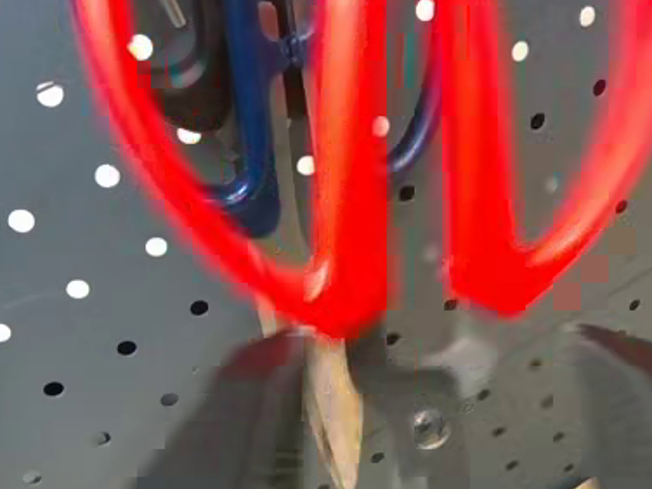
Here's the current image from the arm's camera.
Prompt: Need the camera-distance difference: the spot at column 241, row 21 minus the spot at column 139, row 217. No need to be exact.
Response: -0.04 metres

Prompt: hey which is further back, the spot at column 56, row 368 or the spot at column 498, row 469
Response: the spot at column 498, row 469

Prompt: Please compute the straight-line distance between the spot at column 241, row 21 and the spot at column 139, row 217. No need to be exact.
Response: 0.06 metres

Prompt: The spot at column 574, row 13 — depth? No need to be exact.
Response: 0.20 metres

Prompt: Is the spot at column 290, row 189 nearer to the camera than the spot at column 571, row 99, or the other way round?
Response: the spot at column 290, row 189

